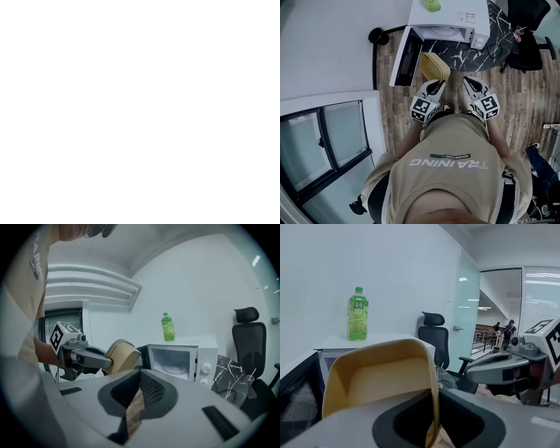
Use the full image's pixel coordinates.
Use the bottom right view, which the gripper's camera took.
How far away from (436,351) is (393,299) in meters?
0.71

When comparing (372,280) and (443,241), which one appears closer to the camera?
(372,280)

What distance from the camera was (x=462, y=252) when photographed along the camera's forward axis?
4.786 feet

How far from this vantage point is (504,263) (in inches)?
55.50

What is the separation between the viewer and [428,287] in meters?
1.21

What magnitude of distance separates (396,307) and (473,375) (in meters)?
1.00

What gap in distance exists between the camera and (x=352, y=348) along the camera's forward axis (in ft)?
1.02

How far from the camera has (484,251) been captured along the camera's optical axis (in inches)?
64.88

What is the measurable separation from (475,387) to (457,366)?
90.4 cm

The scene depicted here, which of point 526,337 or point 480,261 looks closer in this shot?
point 526,337

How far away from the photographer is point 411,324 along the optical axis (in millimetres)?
1171

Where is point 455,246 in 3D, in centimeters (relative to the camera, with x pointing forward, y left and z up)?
(135.6, -52.4, 147.5)

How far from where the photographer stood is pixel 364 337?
1.348 ft

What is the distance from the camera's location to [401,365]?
14.8cm

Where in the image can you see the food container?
(379, 378)

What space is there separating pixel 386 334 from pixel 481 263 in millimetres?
2398

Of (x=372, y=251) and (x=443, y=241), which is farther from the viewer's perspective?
(x=443, y=241)

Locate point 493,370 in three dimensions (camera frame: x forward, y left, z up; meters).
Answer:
(0.126, -0.105, -0.050)
